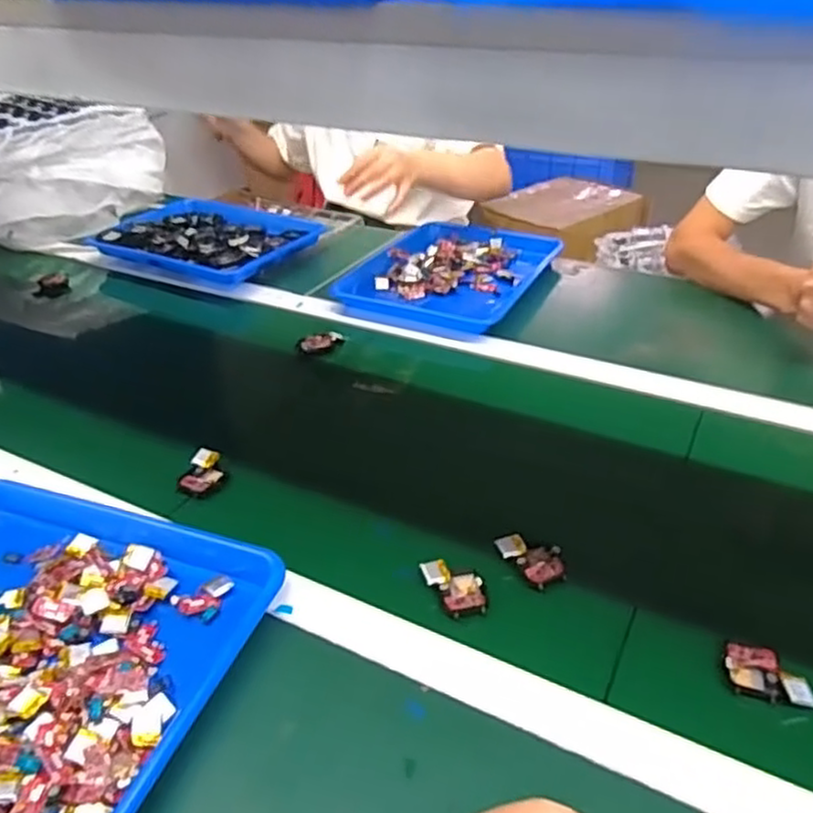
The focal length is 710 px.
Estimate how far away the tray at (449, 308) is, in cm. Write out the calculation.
Opposite edges: (328, 294), (561, 242)
True size ≈ 36.1 cm
Apparent size = √((561 - 328)² + (294 - 242)²) = 239 px
Distance from the camera = focal length · true size / apparent size = 710 · 36.1 / 239 = 107.2 cm
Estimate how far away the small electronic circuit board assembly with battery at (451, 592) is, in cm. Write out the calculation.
Opposite edges: (424, 583), (484, 583)
True size ≈ 4.8 cm
Apparent size = 484 - 424 = 60 px
Distance from the camera = focal length · true size / apparent size = 710 · 4.8 / 60 = 56.8 cm
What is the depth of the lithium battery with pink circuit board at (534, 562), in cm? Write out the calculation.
Opposite edges: (512, 534), (560, 581)
True size ≈ 5.6 cm
Apparent size = √((560 - 512)² + (581 - 534)²) = 67 px
Distance from the camera = focal length · true size / apparent size = 710 · 5.6 / 67 = 59.3 cm
